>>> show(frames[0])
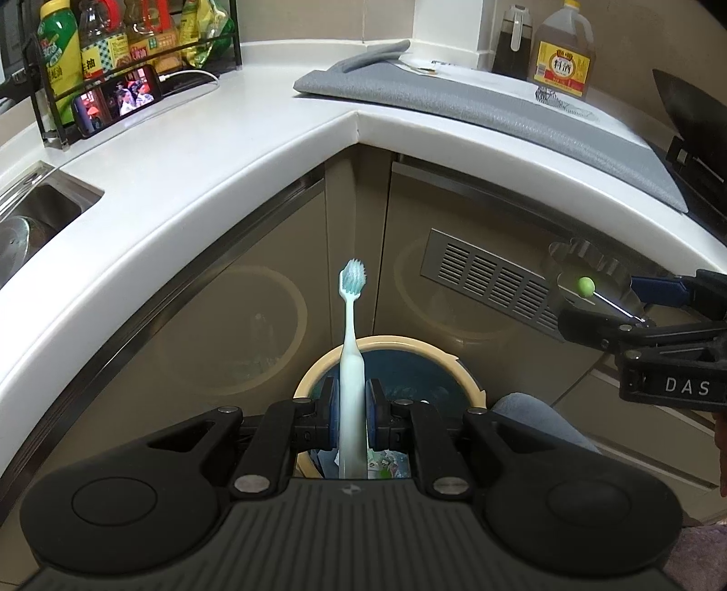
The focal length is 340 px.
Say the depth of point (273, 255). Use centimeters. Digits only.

32.6

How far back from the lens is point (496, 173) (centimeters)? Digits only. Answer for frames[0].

29.1

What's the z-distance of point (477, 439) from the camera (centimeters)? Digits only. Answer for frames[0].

7.7

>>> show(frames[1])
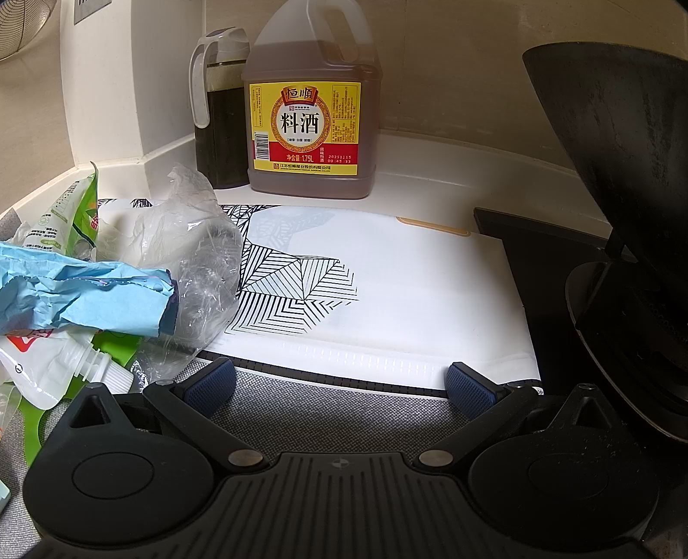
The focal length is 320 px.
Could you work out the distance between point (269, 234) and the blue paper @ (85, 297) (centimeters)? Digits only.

13.9

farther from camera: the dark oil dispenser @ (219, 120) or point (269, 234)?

dark oil dispenser @ (219, 120)

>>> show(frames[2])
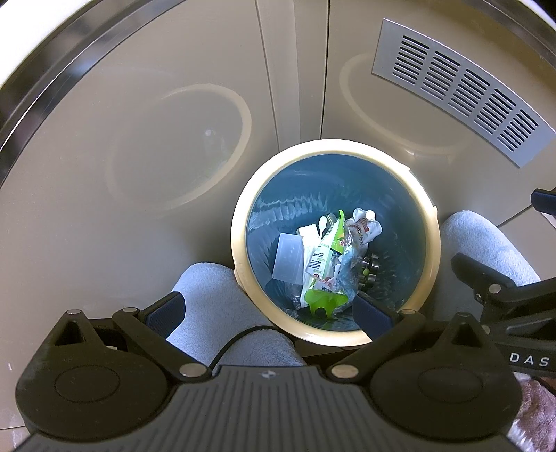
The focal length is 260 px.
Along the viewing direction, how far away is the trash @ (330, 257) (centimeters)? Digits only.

47.6

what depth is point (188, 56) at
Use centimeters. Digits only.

16.0

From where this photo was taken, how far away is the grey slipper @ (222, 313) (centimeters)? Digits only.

26.8

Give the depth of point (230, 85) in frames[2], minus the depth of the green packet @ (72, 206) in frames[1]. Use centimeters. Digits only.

8.8

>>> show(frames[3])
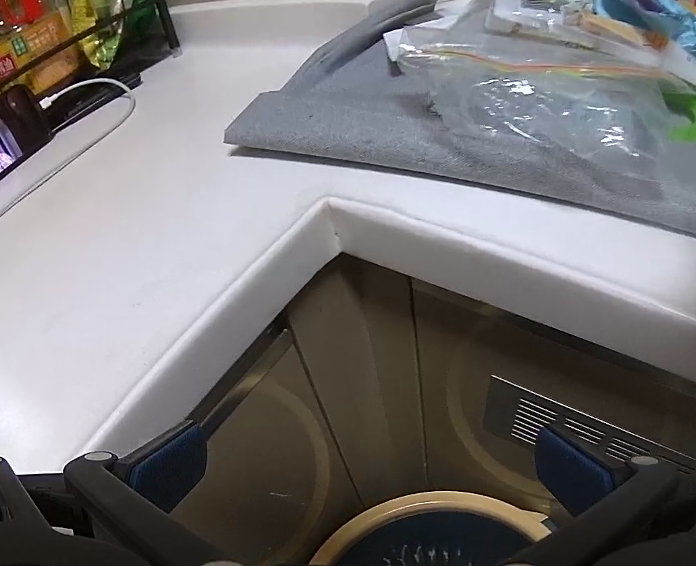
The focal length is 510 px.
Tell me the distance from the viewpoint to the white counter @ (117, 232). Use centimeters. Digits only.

31.2

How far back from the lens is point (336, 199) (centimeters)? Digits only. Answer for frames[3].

29.1

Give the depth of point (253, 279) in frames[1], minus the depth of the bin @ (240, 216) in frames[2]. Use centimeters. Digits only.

-13.5

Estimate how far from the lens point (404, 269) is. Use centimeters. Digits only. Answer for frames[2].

38.9

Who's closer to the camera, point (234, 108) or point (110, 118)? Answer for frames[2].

point (110, 118)

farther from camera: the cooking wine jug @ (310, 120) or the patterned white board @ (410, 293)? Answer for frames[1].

cooking wine jug

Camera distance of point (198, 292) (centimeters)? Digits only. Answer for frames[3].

25.5

